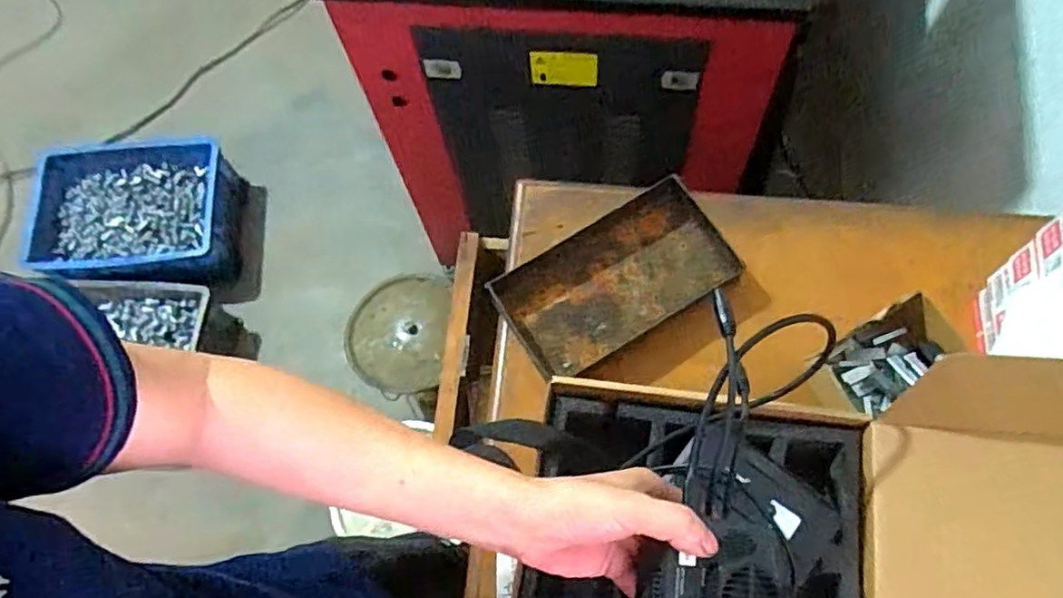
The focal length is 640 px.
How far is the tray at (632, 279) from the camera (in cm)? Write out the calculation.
Endpoints: (518, 341), (714, 224)
Actual size ~ 22.7 cm
Size in the image = sqrt((714 - 518)**2 + (341 - 224)**2) = 228 px
Depth = focal length * actual size / size in the image = 640 * 22.7 / 228 = 63.7 cm
